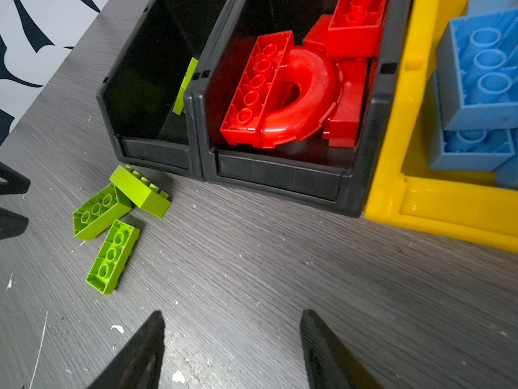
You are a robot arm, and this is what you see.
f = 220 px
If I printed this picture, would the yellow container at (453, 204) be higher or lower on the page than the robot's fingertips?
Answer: Higher.
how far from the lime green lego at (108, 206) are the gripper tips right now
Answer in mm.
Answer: Approximately 202mm.
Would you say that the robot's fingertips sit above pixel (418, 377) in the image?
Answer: Yes.
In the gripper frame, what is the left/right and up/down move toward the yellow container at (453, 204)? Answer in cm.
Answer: 11cm to the right / 3cm up.
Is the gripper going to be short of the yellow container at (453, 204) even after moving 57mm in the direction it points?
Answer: No.
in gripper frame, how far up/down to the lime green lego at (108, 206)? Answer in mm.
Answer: 29mm down.
